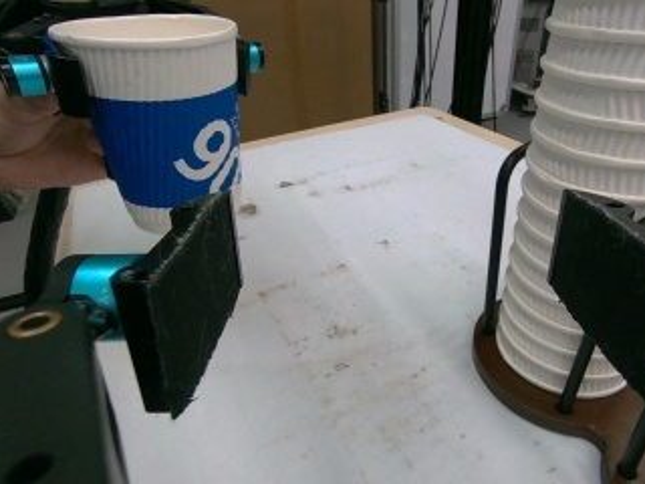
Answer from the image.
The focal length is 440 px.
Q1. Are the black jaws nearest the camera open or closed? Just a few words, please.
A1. They are open.

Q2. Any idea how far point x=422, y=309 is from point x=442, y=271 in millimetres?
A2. 50 millimeters

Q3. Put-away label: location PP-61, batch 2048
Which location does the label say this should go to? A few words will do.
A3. Location PP-61

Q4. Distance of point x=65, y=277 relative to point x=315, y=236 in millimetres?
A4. 326 millimeters

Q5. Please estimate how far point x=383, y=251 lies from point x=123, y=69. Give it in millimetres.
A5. 254 millimeters

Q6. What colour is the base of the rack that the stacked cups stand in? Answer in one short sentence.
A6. The base of the rack is brown.

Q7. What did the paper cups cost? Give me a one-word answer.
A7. Unknown

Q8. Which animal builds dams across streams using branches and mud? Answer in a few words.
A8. The beaver

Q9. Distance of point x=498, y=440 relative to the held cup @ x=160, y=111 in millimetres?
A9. 226 millimeters

